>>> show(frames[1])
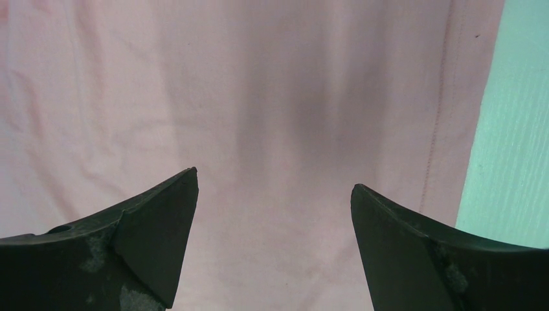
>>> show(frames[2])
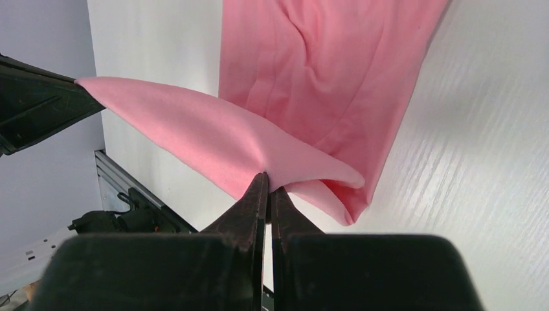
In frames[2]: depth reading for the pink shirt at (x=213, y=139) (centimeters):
17
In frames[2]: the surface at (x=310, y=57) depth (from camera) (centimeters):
28
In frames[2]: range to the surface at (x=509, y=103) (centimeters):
19
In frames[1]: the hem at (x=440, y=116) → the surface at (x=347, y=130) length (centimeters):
6
